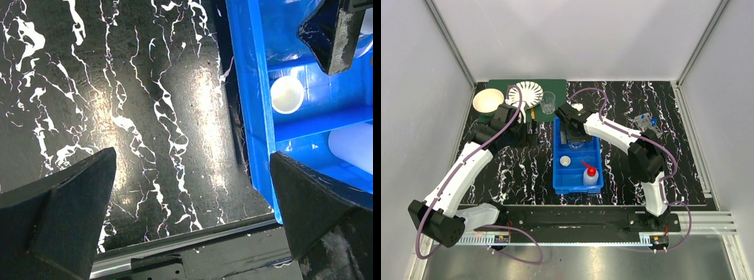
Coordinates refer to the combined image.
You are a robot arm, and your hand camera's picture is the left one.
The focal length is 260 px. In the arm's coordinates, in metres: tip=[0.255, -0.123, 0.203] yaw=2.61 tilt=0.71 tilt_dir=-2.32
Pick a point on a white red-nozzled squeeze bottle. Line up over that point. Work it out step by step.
White red-nozzled squeeze bottle: pixel (368, 149)
Going straight down, the gripper lands at: (168, 109)
Offset right in the image ≈ 0.227 m
Offset up in the image ≈ -0.039 m
Image right, in the arm's axes = (cos(yaw), sin(yaw)) = (cos(2.61), sin(2.61)) = (-0.862, 0.507)
Image up, in the arm's axes = (-sin(yaw), cos(yaw)) = (-0.507, -0.862)
Move = offset right × image right + offset up × image up = 0.227 × (-0.862, 0.507) + (-0.039) × (-0.507, -0.862) = (-0.176, 0.149) m
Target = tip + move = (0.255, -0.123) + (-0.176, 0.149) = (0.079, 0.026) m
Length of the move = √((-0.176)² + 0.149²) = 0.231 m
Lined up before the move (within 0.02 m)? 0.231 ≥ 0.02, so no
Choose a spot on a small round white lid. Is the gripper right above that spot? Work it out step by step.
Small round white lid: pixel (285, 95)
Going straight down, the gripper lands at: (168, 109)
Offset right in the image ≈ 0.136 m
Offset up in the image ≈ 0.022 m
Image right, in the arm's axes = (cos(yaw), sin(yaw)) = (cos(2.61), sin(2.61)) = (-0.862, 0.507)
Image up, in the arm's axes = (-sin(yaw), cos(yaw)) = (-0.507, -0.862)
Move = offset right × image right + offset up × image up = 0.136 × (-0.862, 0.507) + 0.022 × (-0.507, -0.862) = (-0.128, 0.050) m
Target = tip + move = (0.255, -0.123) + (-0.128, 0.050) = (0.127, -0.073) m
Length of the move = √((-0.128)² + 0.050²) = 0.137 m
Lined up (within 0.02 m)? 0.137 ≥ 0.02, so no
